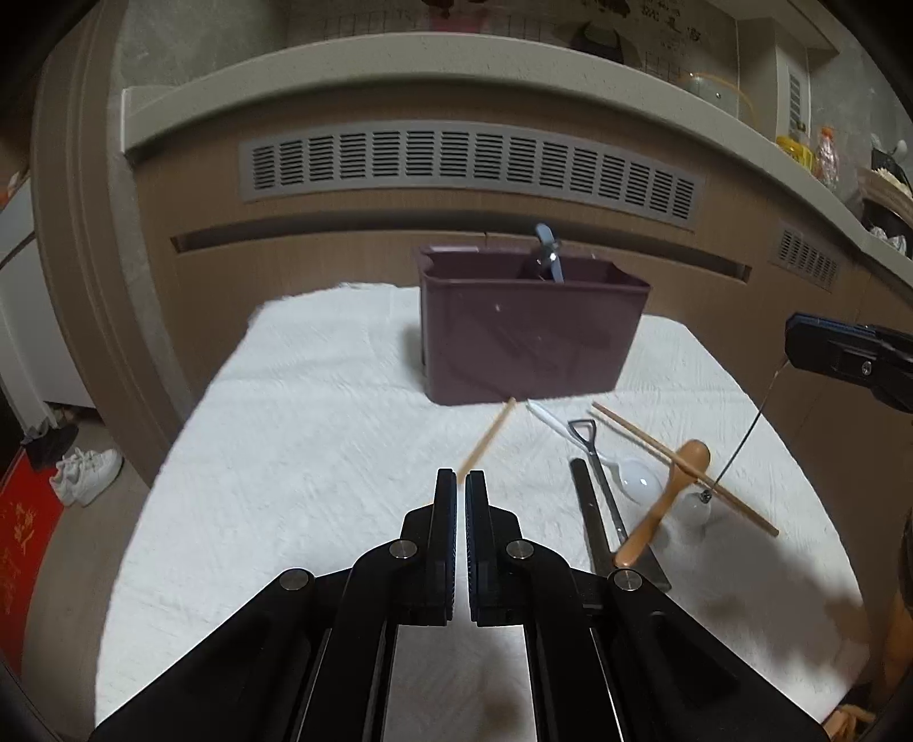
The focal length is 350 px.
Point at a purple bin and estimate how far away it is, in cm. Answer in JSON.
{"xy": [525, 347], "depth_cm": 25.6}
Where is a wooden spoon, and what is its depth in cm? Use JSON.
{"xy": [668, 496], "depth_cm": 21.1}
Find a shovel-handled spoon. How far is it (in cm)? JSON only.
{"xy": [599, 474], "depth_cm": 23.1}
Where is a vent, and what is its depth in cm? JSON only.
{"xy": [468, 164], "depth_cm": 32.7}
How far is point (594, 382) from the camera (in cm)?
29.4
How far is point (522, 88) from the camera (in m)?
0.27
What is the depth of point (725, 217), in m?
0.35
